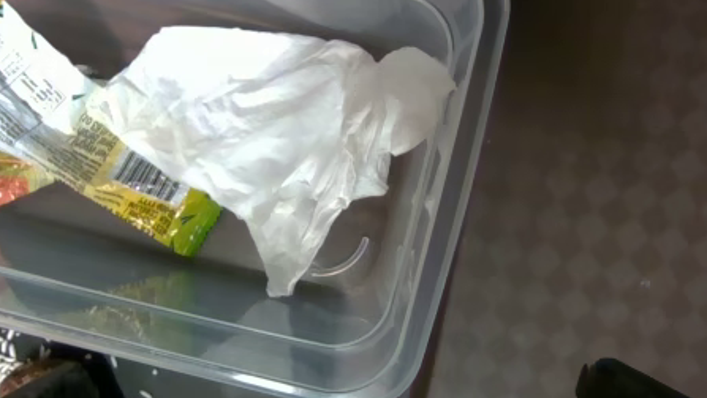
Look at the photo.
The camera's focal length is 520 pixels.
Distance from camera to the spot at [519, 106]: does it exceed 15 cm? Yes.
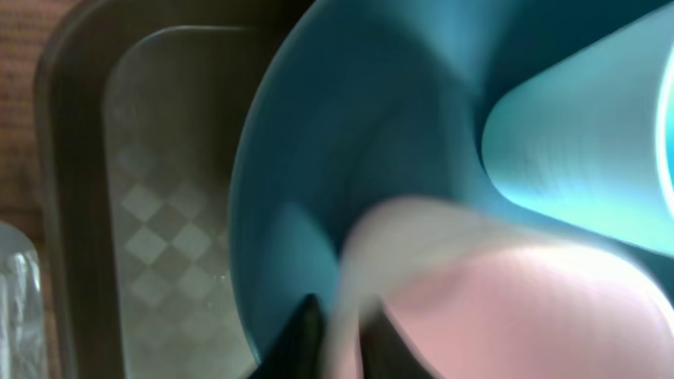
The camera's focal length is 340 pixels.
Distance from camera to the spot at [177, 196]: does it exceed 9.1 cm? Yes.
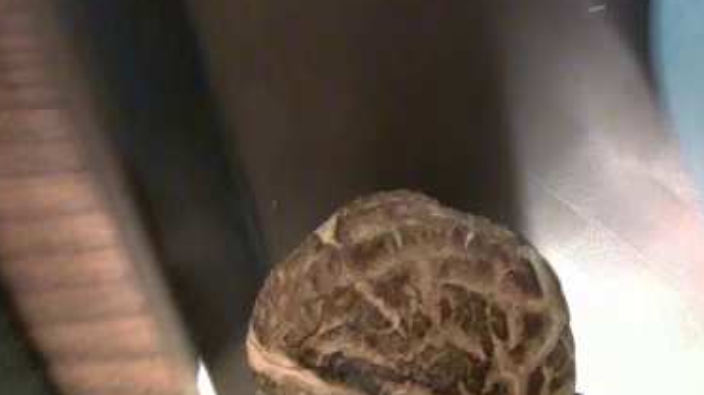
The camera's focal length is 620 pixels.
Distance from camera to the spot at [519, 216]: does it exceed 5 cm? Yes.
